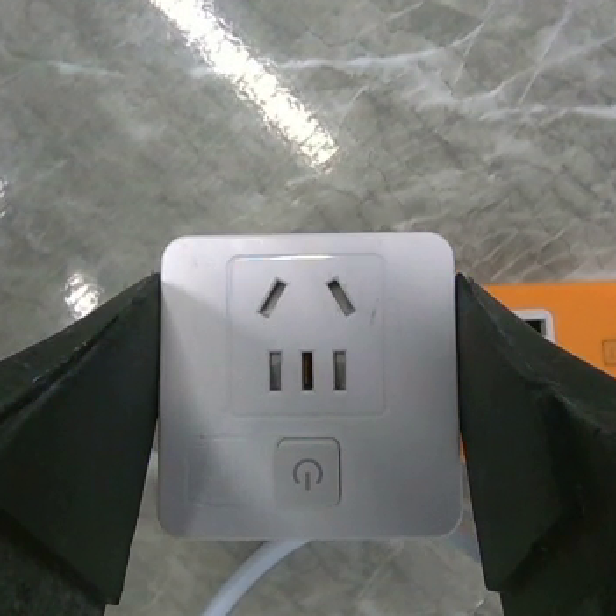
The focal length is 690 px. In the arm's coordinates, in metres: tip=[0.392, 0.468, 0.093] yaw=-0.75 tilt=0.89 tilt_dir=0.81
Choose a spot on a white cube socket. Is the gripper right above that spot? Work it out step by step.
White cube socket: pixel (309, 415)
Spot straight below the gripper: (307, 293)
Offset right in the image ≈ 0.001 m
Offset up in the image ≈ -0.022 m
Image right, in the arm's axes = (cos(yaw), sin(yaw)) = (cos(-0.75), sin(-0.75)) = (0.732, -0.682)
Image up, in the arm's axes = (-sin(yaw), cos(yaw)) = (0.682, 0.732)
Move = offset right * image right + offset up * image up = 0.001 * (0.732, -0.682) + (-0.022) * (0.682, 0.732) = (-0.014, -0.017) m
New position = tip + move = (0.392, 0.468) + (-0.014, -0.017) = (0.378, 0.451) m
Length of the move = sqrt((-0.014)^2 + (-0.017)^2) = 0.022 m
Lined up (within 0.02 m)? 0.022 >= 0.02, so no
